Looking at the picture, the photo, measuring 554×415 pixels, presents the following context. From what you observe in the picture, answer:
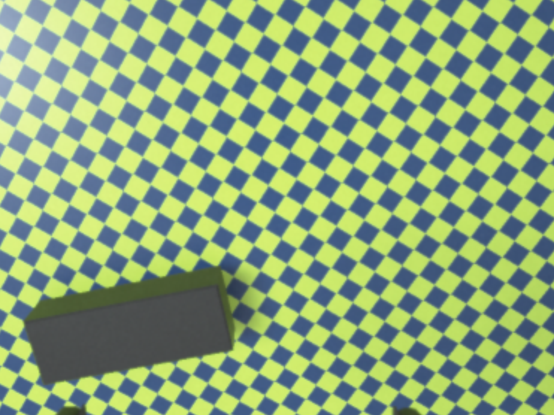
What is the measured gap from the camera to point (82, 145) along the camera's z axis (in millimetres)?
251

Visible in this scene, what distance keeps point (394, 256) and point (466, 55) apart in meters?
0.09

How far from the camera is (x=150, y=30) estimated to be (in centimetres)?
24.1

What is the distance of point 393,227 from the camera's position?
26.6 centimetres

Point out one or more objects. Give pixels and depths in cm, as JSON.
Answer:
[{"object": "block", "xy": [132, 326], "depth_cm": 24.7}]

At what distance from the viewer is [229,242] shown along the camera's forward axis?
0.868 ft

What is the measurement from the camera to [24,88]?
244mm

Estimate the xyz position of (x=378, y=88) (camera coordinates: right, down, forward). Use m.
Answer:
(0.040, -0.047, 0.251)

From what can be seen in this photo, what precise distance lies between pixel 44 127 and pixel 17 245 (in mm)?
53

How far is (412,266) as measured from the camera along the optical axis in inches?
10.66

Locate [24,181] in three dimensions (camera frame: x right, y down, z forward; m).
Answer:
(-0.106, -0.011, 0.254)

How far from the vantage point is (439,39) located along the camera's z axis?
247 millimetres

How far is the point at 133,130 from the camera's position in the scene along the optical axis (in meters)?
0.25
